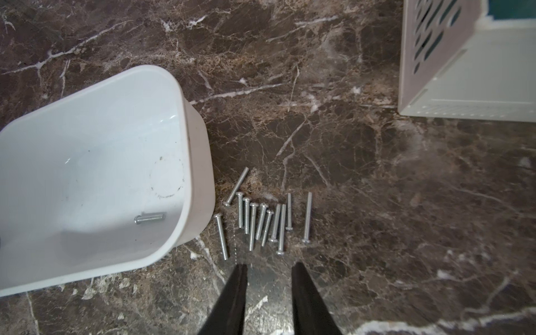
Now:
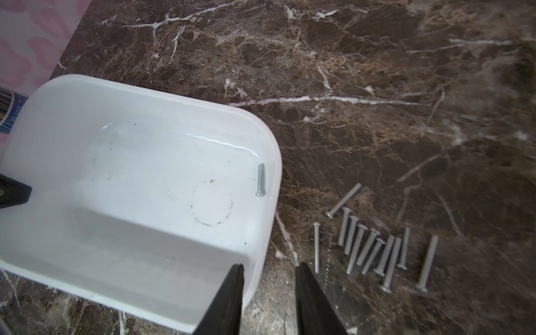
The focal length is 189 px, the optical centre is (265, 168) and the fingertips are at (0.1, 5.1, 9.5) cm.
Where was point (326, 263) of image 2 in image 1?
[233, 248]
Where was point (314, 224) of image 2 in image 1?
[216, 216]
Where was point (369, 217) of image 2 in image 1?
[260, 194]
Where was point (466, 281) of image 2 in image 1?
[338, 222]
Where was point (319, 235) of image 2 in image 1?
[223, 225]
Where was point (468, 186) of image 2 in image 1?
[327, 142]
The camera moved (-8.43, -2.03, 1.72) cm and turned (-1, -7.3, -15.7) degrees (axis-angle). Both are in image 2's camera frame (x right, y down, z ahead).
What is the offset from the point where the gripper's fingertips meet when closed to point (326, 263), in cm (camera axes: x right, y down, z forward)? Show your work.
Match in image 1: (233, 248)
Lens distortion: small
Without the rotation = (233, 248) rotated by (1, 7.3, 15.7) degrees = (238, 235)
Parallax in x = 238 - 326 = -88 px
Pixels from centre = 238 - 265 = -27 px
Depth = (focal length * move right - pixels from centre * move ahead) / parallax = (189 * (-8.43) - (-27) * 1.72) / (-88) = (-1593.27 - (-46.44)) / (-88) = -1546.83 / (-88) = 17.6 cm
Right of the camera ≈ 5.6 cm
Down from the camera ≈ 8.3 cm
Offset = (right, down, depth) - fingertips = (5.6, 8.3, 17.6) - (0.1, 5.1, 9.5) = (5.5, 3.2, 8.1) cm
Between the fingers? no
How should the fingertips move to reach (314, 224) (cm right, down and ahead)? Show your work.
Match in image 1: (216, 216)
Lens distortion: small
Without the rotation = (216, 216) rotated by (1, 7.3, 15.7) degrees = (231, 200)
Parallax in x = 231 - 314 = -83 px
Pixels from centre = 231 - 265 = -34 px
Depth = (focal length * move right - pixels from centre * move ahead) / parallax = (189 * (-8.43) - (-34) * 1.72) / (-83) = (-1593.27 - (-58.48)) / (-83) = -1534.79 / (-83) = 18.5 cm
Right of the camera ≈ 4.7 cm
Down from the camera ≈ 5.1 cm
Offset = (right, down, depth) - fingertips = (4.7, 5.1, 18.5) - (0.1, 5.1, 9.5) = (4.6, 0.0, 9.0) cm
Between the fingers? no
